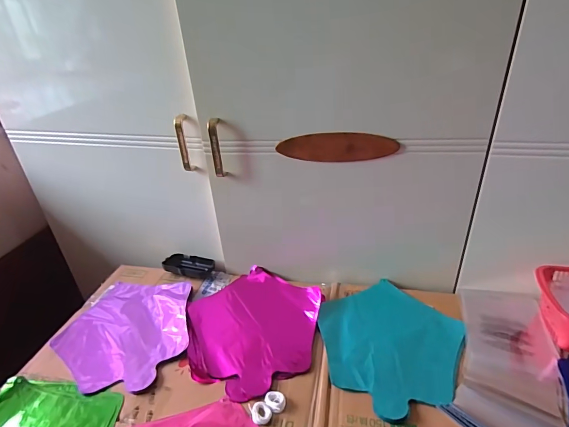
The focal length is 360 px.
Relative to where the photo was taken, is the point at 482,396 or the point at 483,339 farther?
the point at 483,339

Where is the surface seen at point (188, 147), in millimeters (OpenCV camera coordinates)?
(-173, -119, 644)

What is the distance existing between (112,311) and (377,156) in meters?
0.570

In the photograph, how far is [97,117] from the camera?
1623 millimetres

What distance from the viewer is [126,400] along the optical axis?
1.696ft

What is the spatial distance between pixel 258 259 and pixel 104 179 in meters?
0.436

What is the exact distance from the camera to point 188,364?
557 millimetres

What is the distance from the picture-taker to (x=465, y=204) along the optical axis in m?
0.663

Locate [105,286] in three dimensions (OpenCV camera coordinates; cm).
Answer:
(-37.7, 15.3, 75.6)

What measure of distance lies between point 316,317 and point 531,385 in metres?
0.319

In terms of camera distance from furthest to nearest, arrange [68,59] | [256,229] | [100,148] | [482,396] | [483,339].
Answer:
[68,59]
[100,148]
[256,229]
[483,339]
[482,396]

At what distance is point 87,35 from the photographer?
159.2 cm

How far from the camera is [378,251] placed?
2.381 feet

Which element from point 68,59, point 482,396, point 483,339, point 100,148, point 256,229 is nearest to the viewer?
point 482,396

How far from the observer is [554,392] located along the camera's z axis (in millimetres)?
486

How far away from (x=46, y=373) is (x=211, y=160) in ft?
1.429

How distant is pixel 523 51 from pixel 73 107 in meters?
1.647

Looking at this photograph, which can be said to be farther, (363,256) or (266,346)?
(363,256)

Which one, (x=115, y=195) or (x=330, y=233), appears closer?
(x=330, y=233)

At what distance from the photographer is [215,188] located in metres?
0.670

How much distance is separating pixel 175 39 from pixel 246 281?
45.8 centimetres

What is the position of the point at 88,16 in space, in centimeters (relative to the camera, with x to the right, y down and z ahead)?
(-86.4, -86.5, 157.4)

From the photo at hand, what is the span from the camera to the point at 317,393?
1.674 feet
